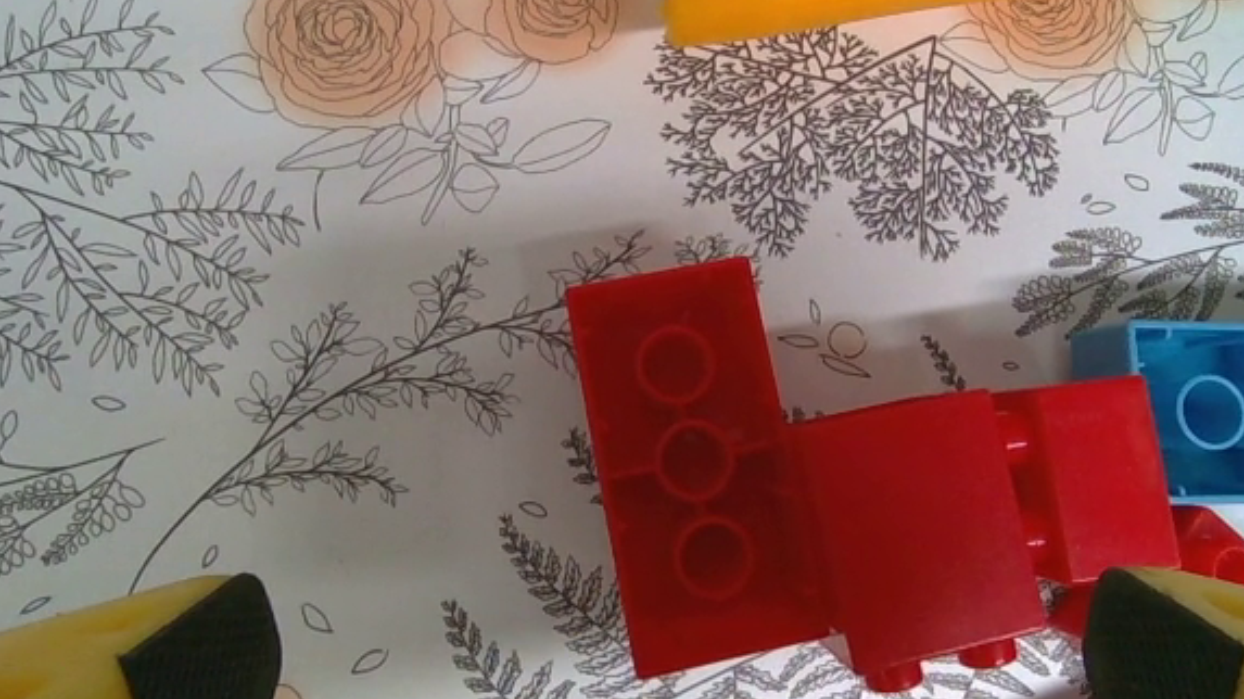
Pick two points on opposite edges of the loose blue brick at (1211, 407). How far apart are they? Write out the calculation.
True span ~ 3.1 cm
Opposite edges: (1211, 324), (1211, 502)
Span in pixels = 502 - 324 = 178 px
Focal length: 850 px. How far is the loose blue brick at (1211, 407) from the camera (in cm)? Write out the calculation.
Depth = focal length * true span / span in pixels = 850 * 3.1 / 178 = 14.8 cm
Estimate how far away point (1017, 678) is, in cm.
15.9
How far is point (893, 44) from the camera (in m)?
0.18
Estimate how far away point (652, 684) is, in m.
0.15
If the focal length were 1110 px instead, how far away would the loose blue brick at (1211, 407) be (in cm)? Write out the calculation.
Depth = focal length * true span / span in pixels = 1110 * 3.1 / 178 = 19.3 cm
